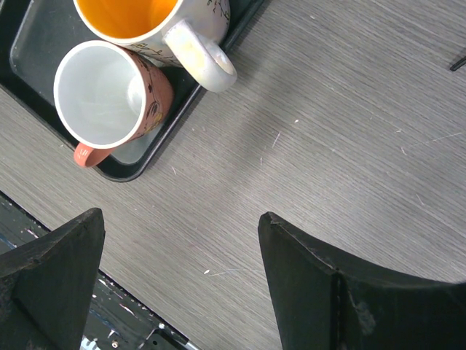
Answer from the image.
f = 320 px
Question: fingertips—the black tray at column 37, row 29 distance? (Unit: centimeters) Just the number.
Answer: 33.4

